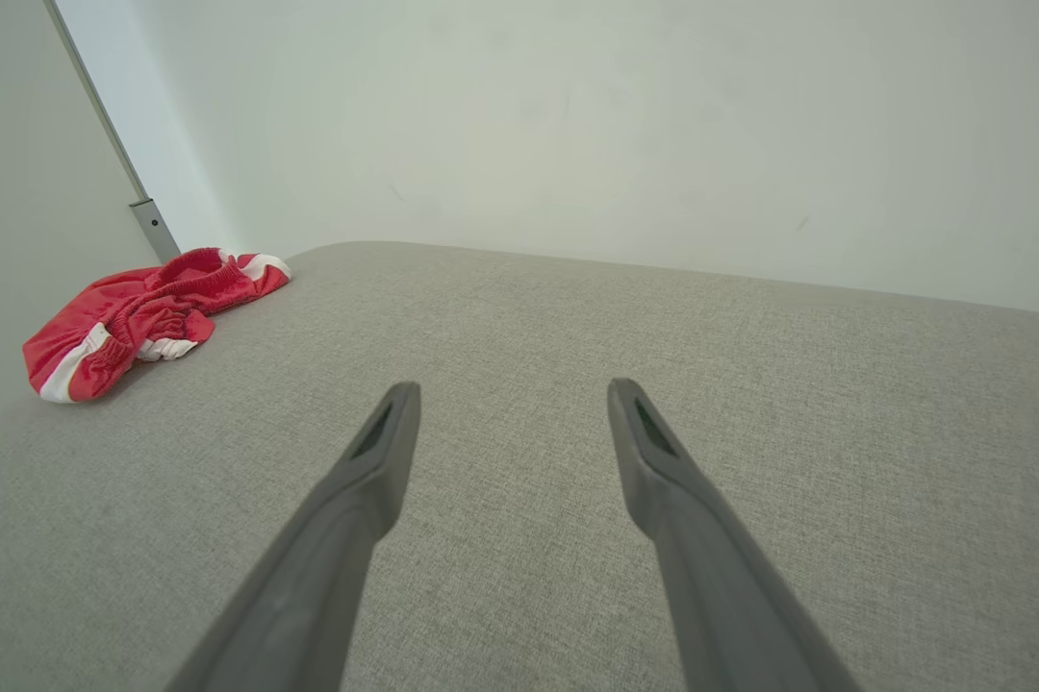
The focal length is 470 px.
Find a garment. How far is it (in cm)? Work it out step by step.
Location: (140, 316)
Endpoints: (28, 373), (269, 255)
Apparent size = √((269 - 28)² + (373 - 255)²) = 268 px
Actual size ≈ 21.6 cm
Distance = focal length · actual size / apparent size = 470 · 21.6 / 268 = 37.9 cm
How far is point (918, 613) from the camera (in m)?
0.149
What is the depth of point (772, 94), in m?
0.448
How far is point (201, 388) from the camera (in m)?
0.325
